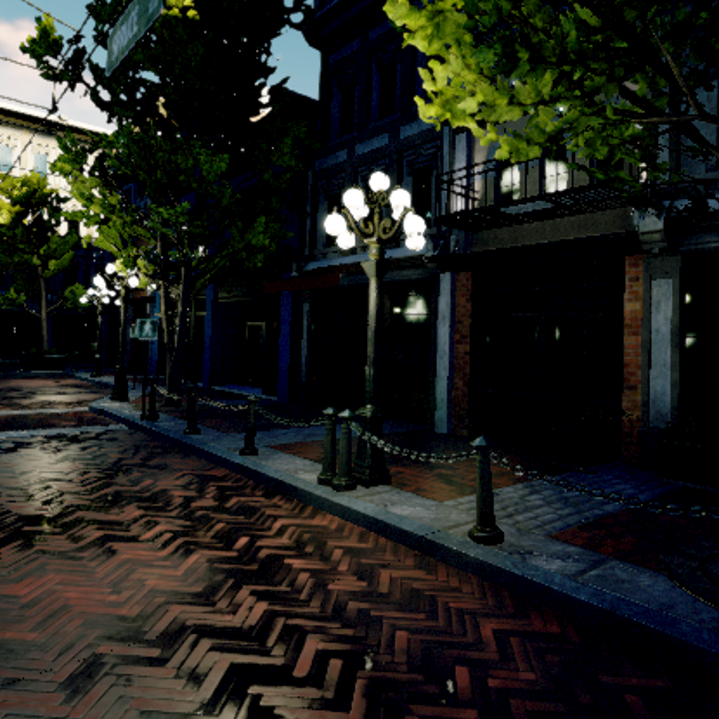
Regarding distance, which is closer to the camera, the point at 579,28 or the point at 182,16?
the point at 579,28

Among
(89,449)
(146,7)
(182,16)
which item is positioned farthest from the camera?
(182,16)

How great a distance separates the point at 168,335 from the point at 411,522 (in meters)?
9.88

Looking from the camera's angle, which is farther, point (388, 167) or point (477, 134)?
point (388, 167)

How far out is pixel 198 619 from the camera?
12.1 feet

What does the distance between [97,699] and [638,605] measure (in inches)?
124

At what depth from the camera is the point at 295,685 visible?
9.87 feet

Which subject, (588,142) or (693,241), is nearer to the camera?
(588,142)

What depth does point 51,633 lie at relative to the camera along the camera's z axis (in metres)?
3.50

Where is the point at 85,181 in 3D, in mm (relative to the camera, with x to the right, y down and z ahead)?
(-6369, -4207, 13070)

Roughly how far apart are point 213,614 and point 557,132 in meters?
4.60

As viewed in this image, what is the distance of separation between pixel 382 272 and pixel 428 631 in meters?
4.03

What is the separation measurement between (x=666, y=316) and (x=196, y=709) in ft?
24.0

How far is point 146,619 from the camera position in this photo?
145 inches

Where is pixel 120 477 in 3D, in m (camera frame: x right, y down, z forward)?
(-2.98, 1.46, 7.24)

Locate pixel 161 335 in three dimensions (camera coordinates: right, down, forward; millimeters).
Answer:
(-7916, -1042, 22837)

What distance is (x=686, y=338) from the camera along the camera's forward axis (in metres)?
7.44

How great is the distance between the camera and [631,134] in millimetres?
5028

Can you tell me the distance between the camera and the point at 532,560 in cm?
434

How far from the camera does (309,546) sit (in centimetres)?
497

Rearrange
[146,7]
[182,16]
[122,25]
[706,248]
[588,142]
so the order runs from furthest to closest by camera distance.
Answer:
[182,16] → [706,248] → [122,25] → [146,7] → [588,142]

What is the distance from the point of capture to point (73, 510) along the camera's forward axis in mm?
5872

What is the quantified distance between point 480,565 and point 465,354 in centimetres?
639
